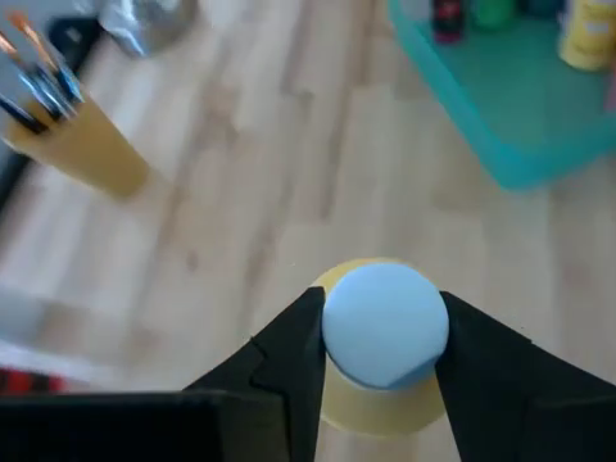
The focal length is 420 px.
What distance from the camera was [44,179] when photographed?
52.0 cm

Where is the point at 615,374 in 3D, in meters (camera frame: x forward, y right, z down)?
(0.248, 0.196, 0.091)

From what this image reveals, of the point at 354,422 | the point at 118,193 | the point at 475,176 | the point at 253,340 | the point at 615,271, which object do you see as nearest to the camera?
the point at 253,340

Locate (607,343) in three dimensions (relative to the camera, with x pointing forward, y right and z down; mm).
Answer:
(256, 197, 74)

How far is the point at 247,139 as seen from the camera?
44.6 centimetres

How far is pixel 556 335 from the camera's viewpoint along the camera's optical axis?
0.881 feet

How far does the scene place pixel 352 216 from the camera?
36.2cm

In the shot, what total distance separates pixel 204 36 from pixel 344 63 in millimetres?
215

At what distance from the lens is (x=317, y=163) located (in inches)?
15.78

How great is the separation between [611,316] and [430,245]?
132 mm

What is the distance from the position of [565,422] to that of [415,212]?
30.5 centimetres

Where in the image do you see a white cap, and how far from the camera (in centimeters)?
[384, 320], 8.9 centimeters

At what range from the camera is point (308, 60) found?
0.471 m

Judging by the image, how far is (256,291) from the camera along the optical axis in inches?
14.13

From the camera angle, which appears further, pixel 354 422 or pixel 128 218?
pixel 128 218

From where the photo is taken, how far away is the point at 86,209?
0.471 m

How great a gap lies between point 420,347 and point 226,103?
446 mm

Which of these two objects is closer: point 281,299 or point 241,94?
point 281,299
